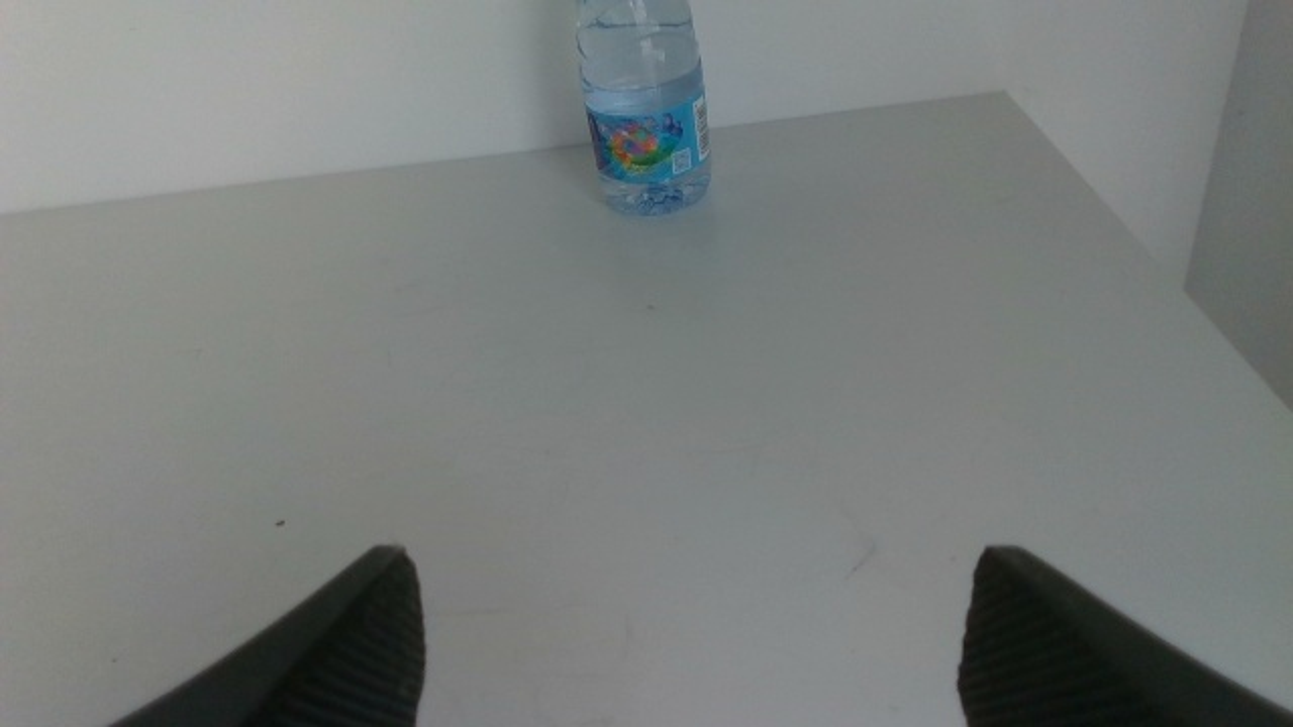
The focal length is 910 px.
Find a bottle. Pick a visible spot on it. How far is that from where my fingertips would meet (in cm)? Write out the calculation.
Where the fingertips would meet: pixel (697, 605), depth ≈ 11.9 cm
Bottle: pixel (639, 51), depth ≈ 46.9 cm
Ahead = object depth - fingertip depth = 46.9 - 11.9 = 35.0 cm
Right of the fingertips ≈ -1.0 cm
Down from the fingertips ≈ -19.1 cm
Straight-line distance = sqrt(ahead^2 + right^2 + down^2) = sqrt(35.0^2 + (-1.0)^2 + (-19.1)^2) = 39.9 cm
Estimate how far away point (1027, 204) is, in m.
0.475
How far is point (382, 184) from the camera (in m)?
0.599
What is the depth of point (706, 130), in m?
0.510
